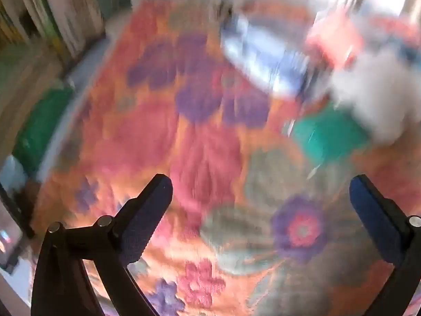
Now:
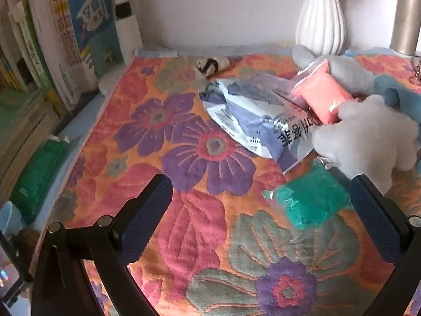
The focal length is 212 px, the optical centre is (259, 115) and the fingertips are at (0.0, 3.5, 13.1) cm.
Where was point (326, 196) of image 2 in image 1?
[340, 137]
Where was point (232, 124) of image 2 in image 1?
[247, 63]
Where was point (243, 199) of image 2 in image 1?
[259, 134]
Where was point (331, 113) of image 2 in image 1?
[345, 61]
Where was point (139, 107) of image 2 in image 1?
[148, 45]
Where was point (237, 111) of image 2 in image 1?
[252, 52]
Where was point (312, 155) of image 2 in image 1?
[326, 99]
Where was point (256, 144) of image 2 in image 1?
[272, 83]
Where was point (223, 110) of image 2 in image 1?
[237, 50]
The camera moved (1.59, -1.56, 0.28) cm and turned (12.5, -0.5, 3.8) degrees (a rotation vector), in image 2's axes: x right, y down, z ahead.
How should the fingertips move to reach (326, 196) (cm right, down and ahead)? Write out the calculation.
Match in image 1: (340, 137)
Lens distortion: large, but it mostly cancels out here
Without the rotation = (340, 137) rotated by (-12.5, 0.5, -3.8) degrees = (349, 180)
Parallax in x = 349 - 326 = 23 px
Pixels from centre = 349 - 259 = 90 px
Depth = (focal length * move right - pixels from centre * move ahead) / parallax = (212 * 1.59 - 90 * 0.28) / 23 = (337.08 - 25.2) / 23 = 311.88 / 23 = 13.6 cm
Right of the camera ~ 4.7 cm
Down from the camera ~ 5.7 cm
From the fingertips = (right, down, depth) - fingertips = (4.7, 5.7, 13.6) - (0.0, 3.5, 13.1) = (4.7, 2.2, 0.5) cm
Between the fingers? no
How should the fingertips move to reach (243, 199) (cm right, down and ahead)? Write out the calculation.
Match in image 1: (259, 134)
Lens distortion: small
Without the rotation = (259, 134) rotated by (-12.5, 0.5, -3.8) degrees = (264, 182)
Parallax in x = 264 - 243 = 21 px
Pixels from centre = 264 - 259 = 5 px
Depth = (focal length * move right - pixels from centre * move ahead) / parallax = (212 * 1.59 - 5 * 0.28) / 21 = (337.08 - 1.4) / 21 = 335.68 / 21 = 16.0 cm
Right of the camera ~ -1.3 cm
Down from the camera ~ 6.8 cm
From the fingertips = (right, down, depth) - fingertips = (-1.3, 6.8, 16.0) - (0.0, 3.5, 13.1) = (-1.3, 3.3, 2.9) cm
Between the fingers? no
